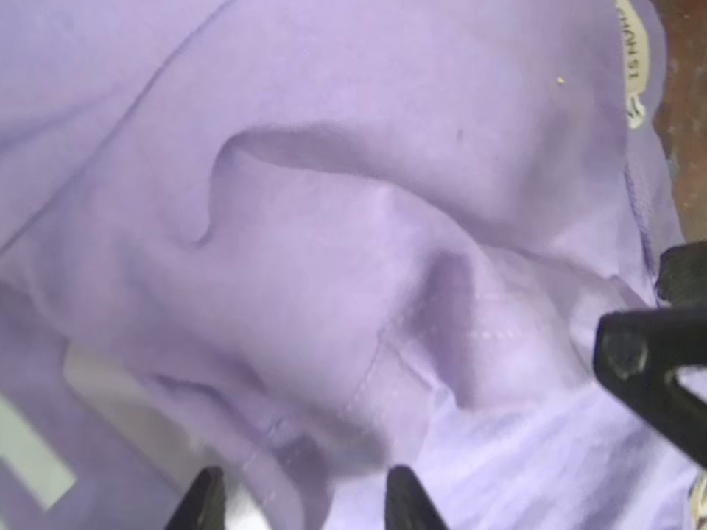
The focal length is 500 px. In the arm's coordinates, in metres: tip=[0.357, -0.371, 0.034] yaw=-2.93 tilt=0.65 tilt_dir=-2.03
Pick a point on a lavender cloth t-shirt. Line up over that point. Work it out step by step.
Lavender cloth t-shirt: at (213, 55)
Spot straight below the gripper: (281, 477)
Offset right in the picture ≈ -0.016 m
Offset up in the picture ≈ 0.079 m
Picture right, in the arm's axes = (cos(yaw), sin(yaw)) = (cos(-2.93), sin(-2.93)) = (-0.978, -0.210)
Picture up, in the arm's axes = (-sin(yaw), cos(yaw)) = (0.210, -0.978)
Move = offset right * picture right + offset up * picture up = -0.016 * (-0.978, -0.210) + 0.079 * (0.210, -0.978) = (0.032, -0.074) m
Target = tip + move = (0.357, -0.371) + (0.032, -0.074) = (0.389, -0.445) m
Length of the move = sqrt(0.032^2 + (-0.074)^2) = 0.081 m
Lined up before moving (within 0.02 m)? 0.081 >= 0.02, so no
